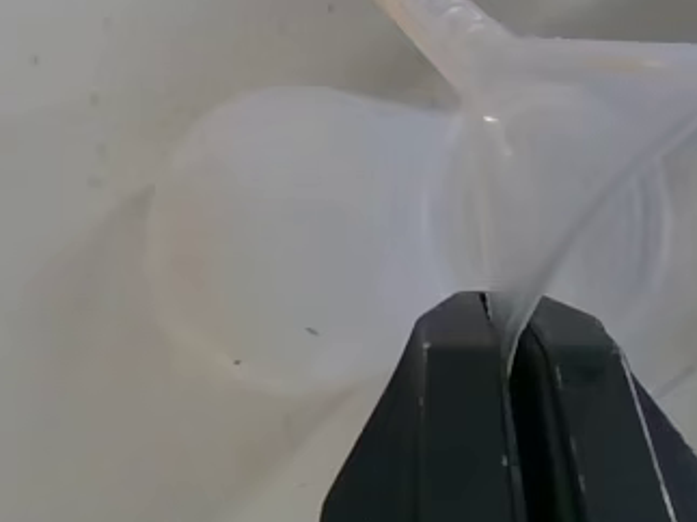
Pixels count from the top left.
what depth is the surface at (x=637, y=408) at
Measure in metres. Use a full sentence. The image puts the surface at (x=637, y=408) at a depth of 0.069 m.
what depth is the surface at (x=506, y=356) at
Measure in metres. Use a full sentence. The image puts the surface at (x=506, y=356) at a depth of 0.075 m.
what depth is the surface at (x=652, y=406) at
Measure in metres. Use a full sentence. The image puts the surface at (x=652, y=406) at a depth of 0.070 m.
what depth is the surface at (x=121, y=201) at
Measure in metres. Use a full sentence. The image puts the surface at (x=121, y=201) at a depth of 0.248 m.
what depth is the surface at (x=93, y=223) at
Measure in metres. Use a full sentence. The image puts the surface at (x=93, y=223) at a depth of 0.246 m.
what depth is the surface at (x=607, y=5) at
Measure in metres. Use a full sentence. The image puts the surface at (x=607, y=5) at a depth of 0.300 m.
how far the surface at (x=134, y=208) from the surface at (x=652, y=406)
Measure in metres. Use a full sentence. The segment joining the surface at (x=134, y=208) and the surface at (x=652, y=406) has a length of 0.200 m.
